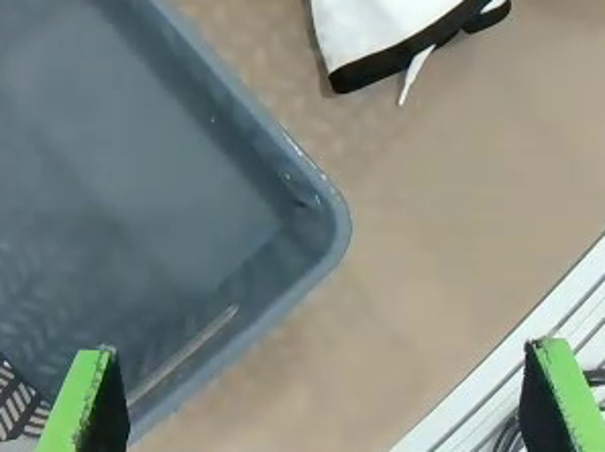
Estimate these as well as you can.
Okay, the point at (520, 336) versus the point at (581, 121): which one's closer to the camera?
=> The point at (581, 121)
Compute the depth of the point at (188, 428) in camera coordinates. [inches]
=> 17.4 inches
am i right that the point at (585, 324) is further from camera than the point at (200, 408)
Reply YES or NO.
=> YES
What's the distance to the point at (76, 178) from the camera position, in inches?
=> 16.3 inches
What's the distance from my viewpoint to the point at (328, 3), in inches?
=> 15.3 inches
